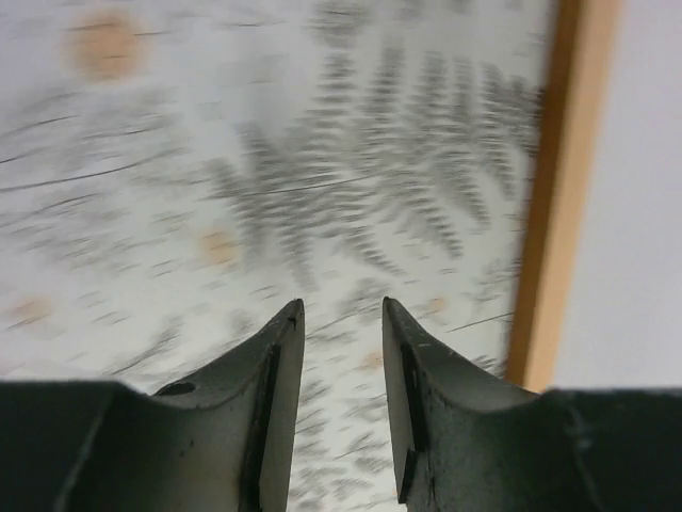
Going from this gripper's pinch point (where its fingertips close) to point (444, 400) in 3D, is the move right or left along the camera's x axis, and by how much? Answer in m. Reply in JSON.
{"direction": "right", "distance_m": 0.017}

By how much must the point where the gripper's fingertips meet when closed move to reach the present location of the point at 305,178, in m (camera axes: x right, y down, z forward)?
(-0.015, -0.052, 0.024)

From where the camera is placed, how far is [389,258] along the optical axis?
0.639ft

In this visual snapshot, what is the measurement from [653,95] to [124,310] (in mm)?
259

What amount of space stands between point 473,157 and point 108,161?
0.491ft

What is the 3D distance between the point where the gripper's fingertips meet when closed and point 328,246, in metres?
0.045

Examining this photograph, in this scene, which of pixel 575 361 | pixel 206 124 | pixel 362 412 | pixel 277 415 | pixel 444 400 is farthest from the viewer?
pixel 575 361

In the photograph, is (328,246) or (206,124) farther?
(328,246)

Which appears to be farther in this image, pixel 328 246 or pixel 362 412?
pixel 362 412

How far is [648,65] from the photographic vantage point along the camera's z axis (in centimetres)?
18.8

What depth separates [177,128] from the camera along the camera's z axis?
15.7 centimetres

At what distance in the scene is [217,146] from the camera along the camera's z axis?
16.2 centimetres

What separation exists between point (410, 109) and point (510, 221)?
7.4 cm

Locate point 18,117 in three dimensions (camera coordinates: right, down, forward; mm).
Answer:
(-115, -49, 145)

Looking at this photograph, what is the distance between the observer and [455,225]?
0.643ft

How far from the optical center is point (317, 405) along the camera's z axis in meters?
0.215

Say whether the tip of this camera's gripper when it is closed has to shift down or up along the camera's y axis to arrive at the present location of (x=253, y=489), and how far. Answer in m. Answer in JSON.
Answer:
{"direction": "down", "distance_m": 0.021}

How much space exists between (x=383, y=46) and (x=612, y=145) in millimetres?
123

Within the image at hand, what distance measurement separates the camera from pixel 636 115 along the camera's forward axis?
0.642 feet

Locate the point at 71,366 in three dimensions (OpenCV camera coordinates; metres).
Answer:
(-0.120, 0.048, 0.180)

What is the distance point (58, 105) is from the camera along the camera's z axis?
0.146 meters

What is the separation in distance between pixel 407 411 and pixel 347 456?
0.163 m

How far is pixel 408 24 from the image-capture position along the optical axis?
0.161m

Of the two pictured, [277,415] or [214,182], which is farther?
[214,182]

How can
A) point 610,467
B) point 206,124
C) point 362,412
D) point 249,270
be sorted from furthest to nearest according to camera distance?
1. point 362,412
2. point 249,270
3. point 206,124
4. point 610,467

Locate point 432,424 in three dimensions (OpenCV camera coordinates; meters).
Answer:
(0.013, 0.026, 0.066)

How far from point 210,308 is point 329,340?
0.191 feet
